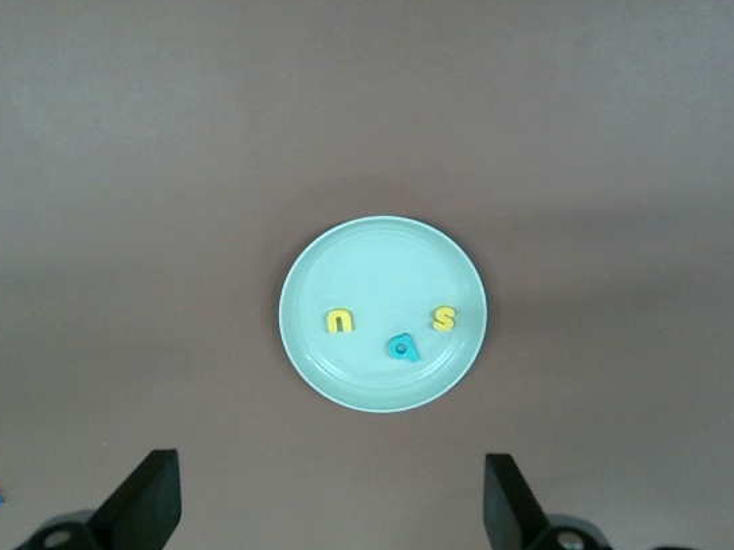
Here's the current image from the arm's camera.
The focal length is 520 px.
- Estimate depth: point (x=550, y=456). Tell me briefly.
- Point (x=550, y=456) lies at roughly 56.2 cm from the camera.
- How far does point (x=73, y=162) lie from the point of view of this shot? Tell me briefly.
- From where the picture was taken, point (x=73, y=162) is about 48.4 cm away.
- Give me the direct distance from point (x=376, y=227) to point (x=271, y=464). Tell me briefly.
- Point (x=376, y=227) and point (x=271, y=464) sit about 28.6 cm from each other.
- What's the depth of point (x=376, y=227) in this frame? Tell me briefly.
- The estimated depth of point (x=376, y=227) from the camera is 48.8 cm.
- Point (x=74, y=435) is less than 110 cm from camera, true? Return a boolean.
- true
